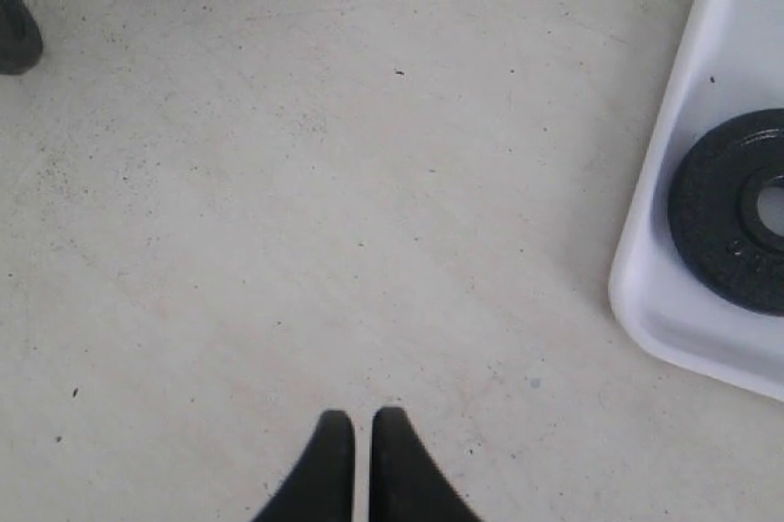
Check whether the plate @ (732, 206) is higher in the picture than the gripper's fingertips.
Yes.
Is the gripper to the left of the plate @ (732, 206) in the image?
Yes.
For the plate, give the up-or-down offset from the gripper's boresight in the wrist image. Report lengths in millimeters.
5 millimetres up.
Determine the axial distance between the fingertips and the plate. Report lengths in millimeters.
Around 173 millimetres.
